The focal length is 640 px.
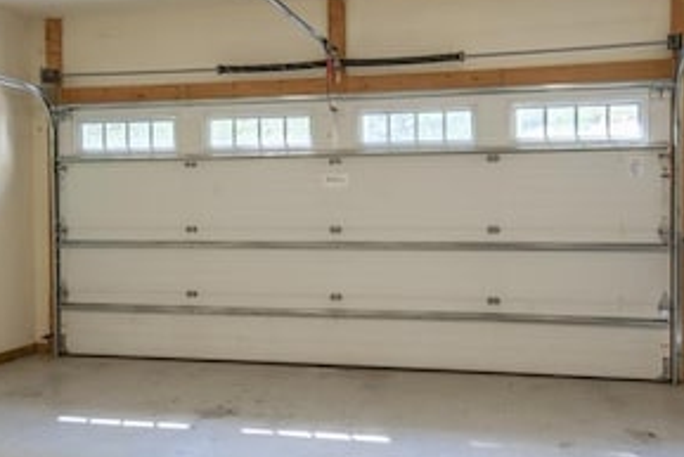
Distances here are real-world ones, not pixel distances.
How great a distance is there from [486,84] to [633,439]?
253 centimetres

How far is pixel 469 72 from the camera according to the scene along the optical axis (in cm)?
459

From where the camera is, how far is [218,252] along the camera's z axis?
5.13 meters

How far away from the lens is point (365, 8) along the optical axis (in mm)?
4774

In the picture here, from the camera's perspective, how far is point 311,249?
496 cm

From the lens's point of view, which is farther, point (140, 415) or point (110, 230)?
point (110, 230)

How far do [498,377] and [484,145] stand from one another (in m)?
1.68

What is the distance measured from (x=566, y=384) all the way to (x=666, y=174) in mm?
1612

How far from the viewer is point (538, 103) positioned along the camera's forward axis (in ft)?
14.8

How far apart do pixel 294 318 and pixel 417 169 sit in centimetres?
151

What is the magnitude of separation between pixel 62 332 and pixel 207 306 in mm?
1313

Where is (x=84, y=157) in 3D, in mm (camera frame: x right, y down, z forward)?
(-2139, -606, 5351)

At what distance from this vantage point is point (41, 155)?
18.0ft

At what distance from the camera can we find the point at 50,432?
3.61m

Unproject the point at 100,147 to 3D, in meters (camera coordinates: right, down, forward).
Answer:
(-2.00, -0.69, 5.35)

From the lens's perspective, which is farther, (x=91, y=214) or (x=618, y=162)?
(x=91, y=214)

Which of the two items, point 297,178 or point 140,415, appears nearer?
point 140,415

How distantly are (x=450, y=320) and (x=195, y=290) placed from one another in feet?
6.72

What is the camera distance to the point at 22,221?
5396 mm

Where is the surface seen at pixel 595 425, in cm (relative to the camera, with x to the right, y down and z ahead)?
(142, 109, 355)

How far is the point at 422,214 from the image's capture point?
4742mm
